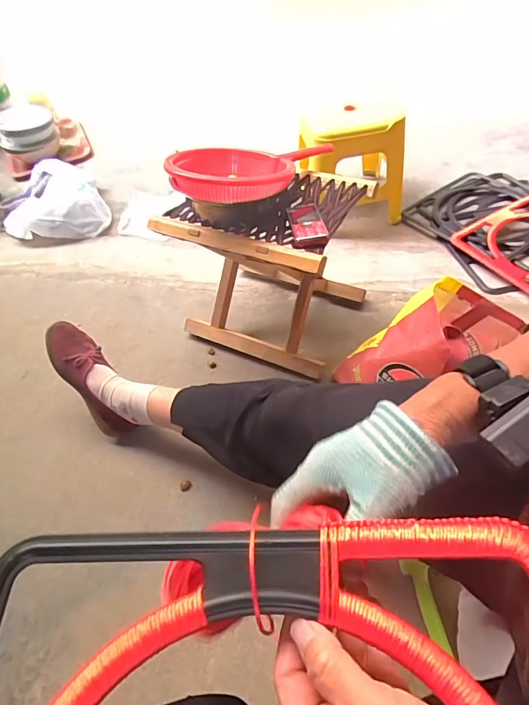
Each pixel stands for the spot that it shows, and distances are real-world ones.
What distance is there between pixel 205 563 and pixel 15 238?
138.6 cm

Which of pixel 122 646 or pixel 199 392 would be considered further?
pixel 199 392

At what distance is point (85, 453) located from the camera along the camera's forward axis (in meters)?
0.815

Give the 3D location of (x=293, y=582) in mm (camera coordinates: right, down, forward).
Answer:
(17, 133, 240)

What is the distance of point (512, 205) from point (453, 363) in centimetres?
81.5

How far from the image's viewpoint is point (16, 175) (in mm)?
1562

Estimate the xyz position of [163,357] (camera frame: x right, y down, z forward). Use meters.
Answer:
(-0.234, 0.012, 0.961)

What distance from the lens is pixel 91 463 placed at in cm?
80.5

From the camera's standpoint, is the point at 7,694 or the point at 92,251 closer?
the point at 7,694

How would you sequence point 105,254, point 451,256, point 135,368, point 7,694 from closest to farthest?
point 7,694 → point 135,368 → point 451,256 → point 105,254

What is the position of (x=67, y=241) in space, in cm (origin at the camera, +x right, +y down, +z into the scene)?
(-61.1, -34.4, 129.4)

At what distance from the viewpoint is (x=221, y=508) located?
74.3 cm

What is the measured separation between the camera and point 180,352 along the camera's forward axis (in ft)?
3.149

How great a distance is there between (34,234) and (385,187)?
3.463 feet

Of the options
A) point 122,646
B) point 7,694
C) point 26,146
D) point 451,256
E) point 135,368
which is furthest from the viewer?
point 26,146

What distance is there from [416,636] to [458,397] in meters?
0.151

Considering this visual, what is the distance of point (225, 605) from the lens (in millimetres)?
234

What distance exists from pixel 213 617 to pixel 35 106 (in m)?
1.995

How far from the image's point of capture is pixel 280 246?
0.676 m

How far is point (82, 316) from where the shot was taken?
1069 millimetres

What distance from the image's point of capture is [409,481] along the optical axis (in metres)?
0.268

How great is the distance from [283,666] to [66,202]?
134.6 cm

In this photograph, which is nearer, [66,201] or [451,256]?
[451,256]
